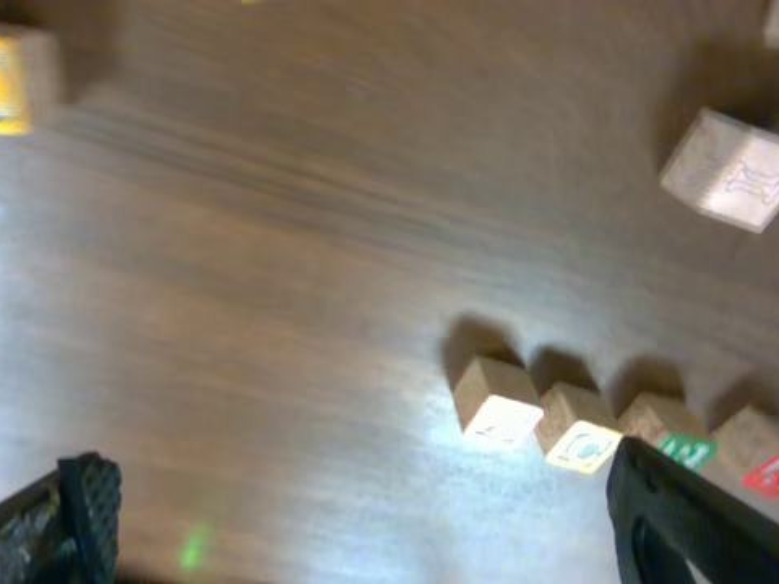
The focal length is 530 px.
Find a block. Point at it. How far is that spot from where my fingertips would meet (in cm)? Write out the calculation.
Where the fingertips would meet: at (341, 479), depth ≈ 9.5 cm
Block: at (737, 169), depth ≈ 18.9 cm
Ahead = object depth − fingertip depth = 18.9 − 9.5 = 9.4 cm
Right of the fingertips ≈ 14.3 cm
Down from the fingertips ≈ -7.9 cm
Distance = √(ahead² + right² + down²) = √(9.4² + 14.3² + (-7.9)²) = 18.8 cm
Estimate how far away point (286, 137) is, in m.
0.21
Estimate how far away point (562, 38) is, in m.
0.19
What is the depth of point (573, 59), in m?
0.20
